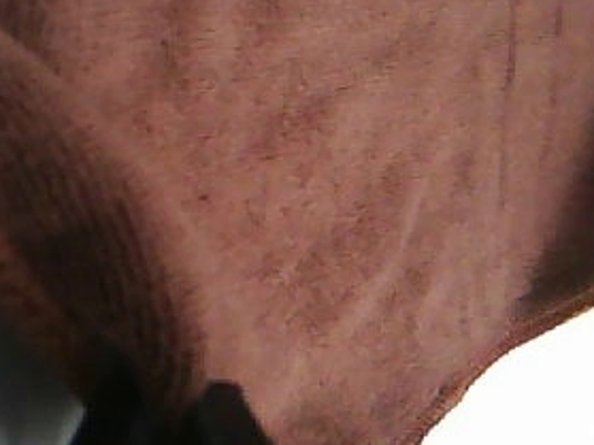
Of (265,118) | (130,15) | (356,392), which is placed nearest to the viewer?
(130,15)

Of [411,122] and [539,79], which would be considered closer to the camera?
[411,122]

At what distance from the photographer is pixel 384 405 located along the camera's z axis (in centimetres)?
20.5

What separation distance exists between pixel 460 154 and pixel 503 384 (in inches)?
3.15

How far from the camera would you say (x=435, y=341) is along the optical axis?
0.22 m

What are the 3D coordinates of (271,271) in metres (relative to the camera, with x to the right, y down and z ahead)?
(-0.004, 0.008, 0.165)

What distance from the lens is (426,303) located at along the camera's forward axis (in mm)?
220

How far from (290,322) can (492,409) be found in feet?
0.40

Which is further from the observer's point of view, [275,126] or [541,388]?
[541,388]

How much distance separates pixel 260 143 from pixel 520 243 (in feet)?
0.42

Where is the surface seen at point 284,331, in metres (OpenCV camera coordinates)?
(-0.002, 0.017, 0.170)

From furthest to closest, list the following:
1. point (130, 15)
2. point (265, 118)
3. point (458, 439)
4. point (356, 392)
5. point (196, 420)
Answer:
point (458, 439)
point (356, 392)
point (265, 118)
point (130, 15)
point (196, 420)

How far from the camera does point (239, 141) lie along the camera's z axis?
15.4 cm

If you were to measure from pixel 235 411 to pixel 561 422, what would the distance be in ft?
0.81

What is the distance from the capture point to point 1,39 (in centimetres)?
10.7

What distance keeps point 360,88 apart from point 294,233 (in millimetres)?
32

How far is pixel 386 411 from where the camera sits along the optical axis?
0.676 feet

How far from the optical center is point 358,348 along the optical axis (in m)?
0.19

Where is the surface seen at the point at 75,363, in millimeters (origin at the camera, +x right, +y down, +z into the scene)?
(-25, 16, 117)

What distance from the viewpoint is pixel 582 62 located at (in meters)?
0.30

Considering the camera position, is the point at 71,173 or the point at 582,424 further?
the point at 582,424

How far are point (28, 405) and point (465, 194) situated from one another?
130 mm

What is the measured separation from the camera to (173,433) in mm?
114
